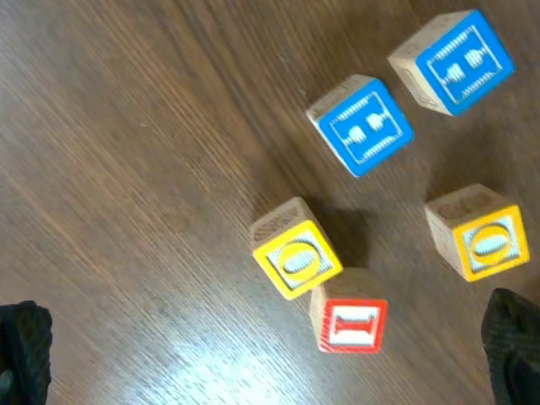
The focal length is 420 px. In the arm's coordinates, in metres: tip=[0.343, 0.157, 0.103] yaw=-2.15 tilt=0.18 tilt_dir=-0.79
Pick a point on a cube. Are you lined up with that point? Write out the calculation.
Cube: pixel (452, 63)
Spot straight below the gripper: (243, 182)
Offset right in the picture ≈ 0.081 m
Offset up in the picture ≈ 0.058 m
Picture right, in the arm's axes = (cos(yaw), sin(yaw)) = (cos(-2.15), sin(-2.15)) = (-0.547, -0.837)
Picture up, in the arm's axes = (-sin(yaw), cos(yaw)) = (0.837, -0.547)
Move = offset right * picture right + offset up * picture up = 0.081 * (-0.547, -0.837) + 0.058 * (0.837, -0.547) = (0.004, -0.100) m
Goal = tip + move = (0.343, 0.157) + (0.004, -0.100) = (0.347, 0.057) m
Length of the move = sqrt(0.004^2 + (-0.100)^2) = 0.100 m
Lined up (within 0.02 m)? 0.100 >= 0.02, so no
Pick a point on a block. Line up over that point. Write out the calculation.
Block: pixel (357, 117)
Spot straight below the gripper: (243, 182)
Offset right in the picture ≈ 0.045 m
Offset up in the picture ≈ 0.035 m
Picture right, in the arm's axes = (cos(yaw), sin(yaw)) = (cos(-2.15), sin(-2.15)) = (-0.547, -0.837)
Picture up, in the arm's axes = (-sin(yaw), cos(yaw)) = (0.837, -0.547)
Move = offset right * picture right + offset up * picture up = 0.045 * (-0.547, -0.837) + 0.035 * (0.837, -0.547) = (0.005, -0.057) m
Goal = tip + move = (0.343, 0.157) + (0.005, -0.057) = (0.348, 0.100) m
Length of the move = sqrt(0.005^2 + (-0.057)^2) = 0.057 m
Lined up to begin with (within 0.02 m)? 0.057 >= 0.02, so no
